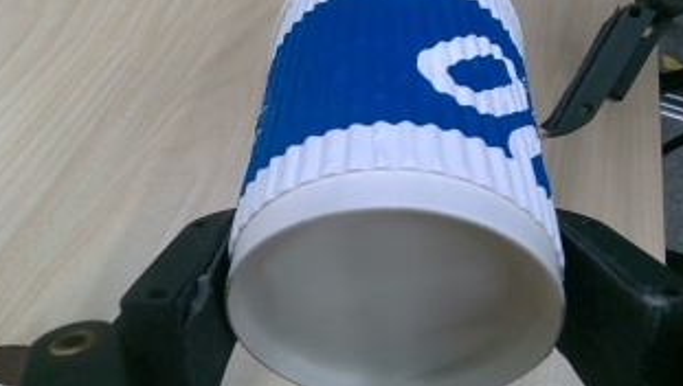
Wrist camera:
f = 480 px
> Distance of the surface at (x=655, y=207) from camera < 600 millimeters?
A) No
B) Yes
B
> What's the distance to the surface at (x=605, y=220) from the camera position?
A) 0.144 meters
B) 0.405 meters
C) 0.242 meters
C
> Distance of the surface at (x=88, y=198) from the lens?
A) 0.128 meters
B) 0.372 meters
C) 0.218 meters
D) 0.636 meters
C
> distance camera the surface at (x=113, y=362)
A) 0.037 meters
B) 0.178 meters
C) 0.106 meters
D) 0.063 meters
D
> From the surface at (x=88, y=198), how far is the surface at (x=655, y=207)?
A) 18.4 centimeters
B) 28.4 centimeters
B
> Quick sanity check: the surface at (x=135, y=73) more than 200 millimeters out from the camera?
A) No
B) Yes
B
